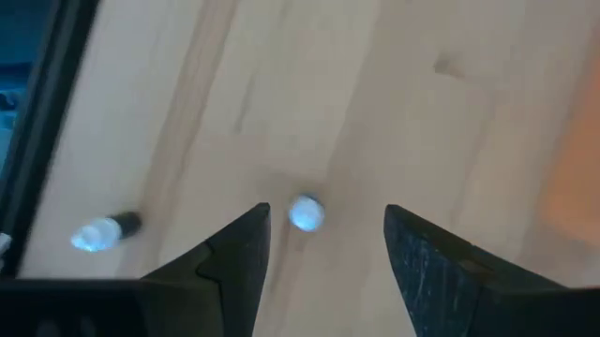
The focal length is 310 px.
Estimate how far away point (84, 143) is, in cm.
20.9
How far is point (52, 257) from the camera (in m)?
0.210
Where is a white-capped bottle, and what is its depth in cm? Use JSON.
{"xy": [307, 214], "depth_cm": 17.0}
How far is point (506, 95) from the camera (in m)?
0.204
